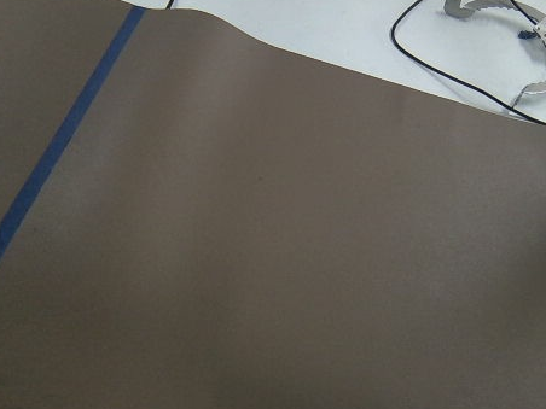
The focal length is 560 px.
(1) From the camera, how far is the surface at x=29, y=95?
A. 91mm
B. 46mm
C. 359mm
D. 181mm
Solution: C.
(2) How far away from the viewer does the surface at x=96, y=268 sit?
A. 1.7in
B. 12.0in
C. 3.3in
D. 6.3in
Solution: B.
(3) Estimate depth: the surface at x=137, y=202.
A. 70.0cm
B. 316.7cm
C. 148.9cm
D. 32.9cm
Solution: D.
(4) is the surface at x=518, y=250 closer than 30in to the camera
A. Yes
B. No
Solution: A.
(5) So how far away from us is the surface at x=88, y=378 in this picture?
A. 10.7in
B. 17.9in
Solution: A.
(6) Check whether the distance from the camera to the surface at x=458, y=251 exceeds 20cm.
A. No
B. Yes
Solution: B.
